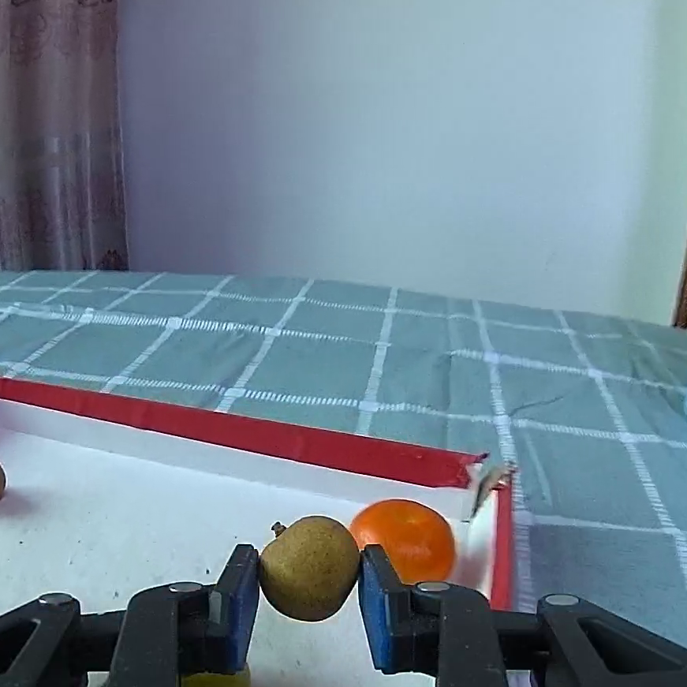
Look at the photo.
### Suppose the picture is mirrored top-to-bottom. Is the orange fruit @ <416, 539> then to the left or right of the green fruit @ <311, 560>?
Right

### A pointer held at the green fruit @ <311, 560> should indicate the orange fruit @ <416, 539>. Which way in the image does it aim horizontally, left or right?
Right

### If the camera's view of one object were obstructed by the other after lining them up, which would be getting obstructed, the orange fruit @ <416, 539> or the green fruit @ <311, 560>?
The orange fruit

